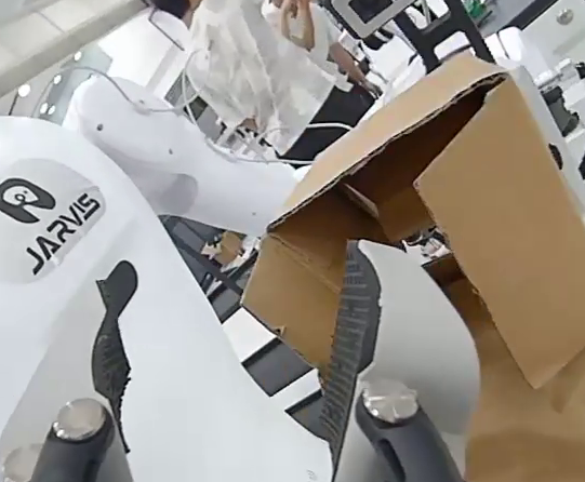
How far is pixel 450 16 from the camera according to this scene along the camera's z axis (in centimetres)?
30.6

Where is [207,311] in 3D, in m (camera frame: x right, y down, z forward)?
(-0.072, 0.057, 0.405)

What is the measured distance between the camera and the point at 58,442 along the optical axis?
0.08 meters

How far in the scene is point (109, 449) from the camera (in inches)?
3.04

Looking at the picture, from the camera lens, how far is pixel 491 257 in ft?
0.45

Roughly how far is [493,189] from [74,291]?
0.757ft

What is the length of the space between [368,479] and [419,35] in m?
0.29

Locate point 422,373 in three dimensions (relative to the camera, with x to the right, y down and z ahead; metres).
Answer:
(0.022, 0.023, 0.090)

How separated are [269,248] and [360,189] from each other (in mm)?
54

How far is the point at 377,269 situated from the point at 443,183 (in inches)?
1.61

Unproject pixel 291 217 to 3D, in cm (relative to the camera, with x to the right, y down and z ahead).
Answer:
(-0.2, -0.7, 17.8)

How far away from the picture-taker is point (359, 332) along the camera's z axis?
3.80 inches

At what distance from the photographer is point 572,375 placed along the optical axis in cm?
15.1

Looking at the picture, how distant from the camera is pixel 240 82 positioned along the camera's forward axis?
1.91 metres

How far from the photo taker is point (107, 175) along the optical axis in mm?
357

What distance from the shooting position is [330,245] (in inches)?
7.24

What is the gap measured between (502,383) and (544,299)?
3.4 cm
